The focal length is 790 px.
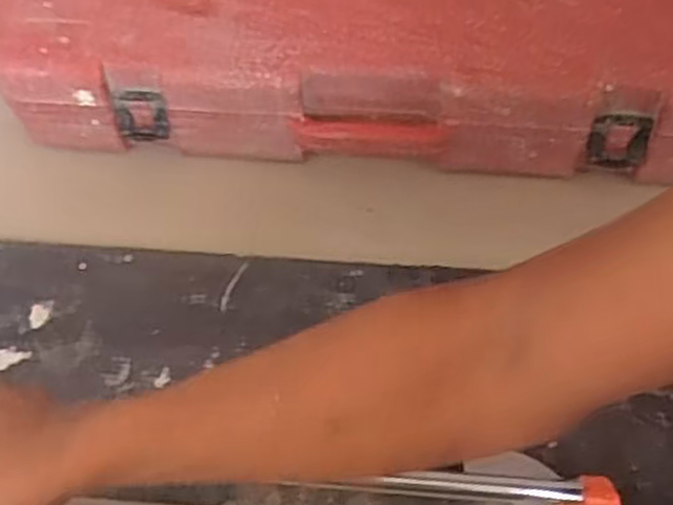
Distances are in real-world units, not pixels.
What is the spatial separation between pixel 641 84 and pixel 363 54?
0.811 feet

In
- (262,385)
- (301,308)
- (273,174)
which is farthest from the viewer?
(273,174)

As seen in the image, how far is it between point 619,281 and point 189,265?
0.483 meters

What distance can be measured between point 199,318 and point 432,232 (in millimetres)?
269

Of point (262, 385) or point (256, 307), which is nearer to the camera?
point (262, 385)

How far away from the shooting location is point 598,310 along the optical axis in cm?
34.5

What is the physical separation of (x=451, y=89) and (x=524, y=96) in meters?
0.064

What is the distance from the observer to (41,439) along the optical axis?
430 millimetres

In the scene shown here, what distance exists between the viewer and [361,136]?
0.739m

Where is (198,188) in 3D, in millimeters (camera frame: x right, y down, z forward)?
(-146, -67, 832)

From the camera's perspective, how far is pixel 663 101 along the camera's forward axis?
0.705 meters

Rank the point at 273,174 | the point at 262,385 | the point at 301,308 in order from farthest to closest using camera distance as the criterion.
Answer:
the point at 273,174 > the point at 301,308 > the point at 262,385

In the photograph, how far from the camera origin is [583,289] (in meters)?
0.346

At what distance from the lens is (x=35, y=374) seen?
0.691 m

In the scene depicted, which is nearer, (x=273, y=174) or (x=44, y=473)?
(x=44, y=473)

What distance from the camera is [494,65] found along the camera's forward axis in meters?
0.715

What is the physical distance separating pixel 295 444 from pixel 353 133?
0.390m

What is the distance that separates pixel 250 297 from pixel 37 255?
0.214 metres

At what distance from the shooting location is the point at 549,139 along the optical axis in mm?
743

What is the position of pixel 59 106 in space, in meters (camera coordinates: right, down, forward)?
(-0.271, -0.143, 0.766)

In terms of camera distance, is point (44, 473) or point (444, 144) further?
point (444, 144)

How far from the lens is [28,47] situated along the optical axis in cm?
74.1

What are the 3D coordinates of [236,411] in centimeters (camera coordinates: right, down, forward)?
(-5.2, 8.3, 41.1)
